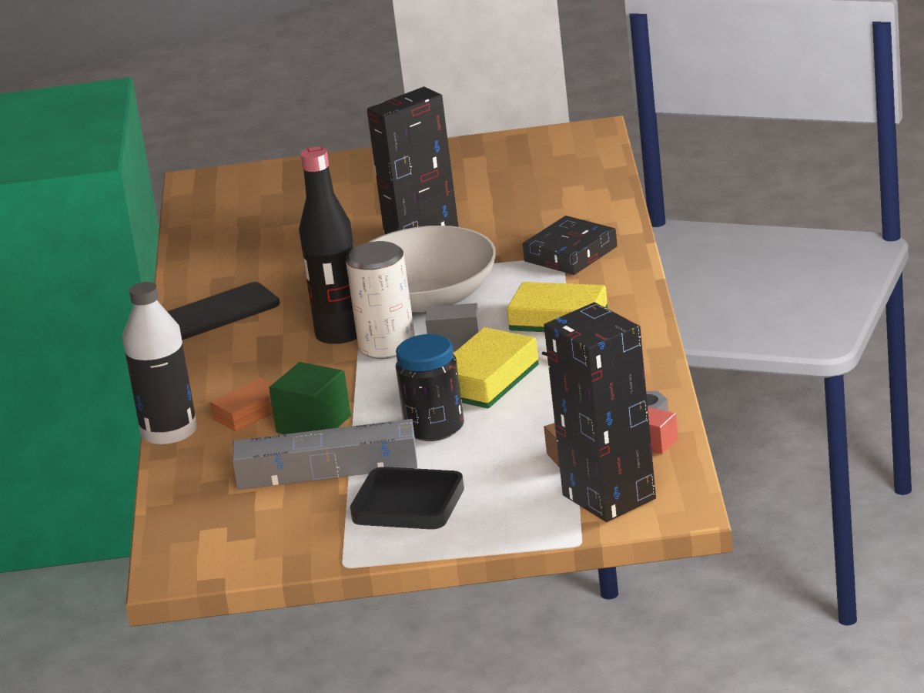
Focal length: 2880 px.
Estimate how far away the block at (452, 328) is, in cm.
337.8
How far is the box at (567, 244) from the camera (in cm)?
351.1
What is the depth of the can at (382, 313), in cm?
329.8
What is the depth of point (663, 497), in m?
2.965
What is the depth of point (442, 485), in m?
3.028
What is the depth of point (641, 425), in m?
2.914
